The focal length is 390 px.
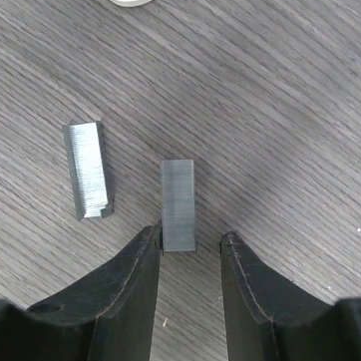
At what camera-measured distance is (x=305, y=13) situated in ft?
0.474

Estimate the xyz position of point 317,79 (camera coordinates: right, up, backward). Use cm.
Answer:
(5.2, 3.8, -14.6)

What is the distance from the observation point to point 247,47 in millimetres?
146

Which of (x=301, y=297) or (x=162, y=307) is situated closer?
(x=301, y=297)

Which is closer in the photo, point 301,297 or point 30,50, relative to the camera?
point 301,297

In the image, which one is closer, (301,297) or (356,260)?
(301,297)

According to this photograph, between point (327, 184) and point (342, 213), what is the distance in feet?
0.042

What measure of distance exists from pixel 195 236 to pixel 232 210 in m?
0.017

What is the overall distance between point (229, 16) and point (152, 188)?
0.070 m

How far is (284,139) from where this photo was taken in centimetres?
14.8

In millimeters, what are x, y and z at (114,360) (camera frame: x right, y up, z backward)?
(-12, -31, -67)

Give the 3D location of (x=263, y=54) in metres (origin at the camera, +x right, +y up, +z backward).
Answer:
(0.031, 0.047, -0.146)

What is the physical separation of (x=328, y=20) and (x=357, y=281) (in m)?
0.102

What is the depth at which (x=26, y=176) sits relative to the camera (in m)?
0.151

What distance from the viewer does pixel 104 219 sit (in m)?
0.152

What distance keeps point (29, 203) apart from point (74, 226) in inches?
0.76

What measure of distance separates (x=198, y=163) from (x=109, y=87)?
0.044 m

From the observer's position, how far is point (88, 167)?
0.489ft

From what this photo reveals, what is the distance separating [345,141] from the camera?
14.8cm

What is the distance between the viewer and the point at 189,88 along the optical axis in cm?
14.7

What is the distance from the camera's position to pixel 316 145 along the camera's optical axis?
0.486 feet
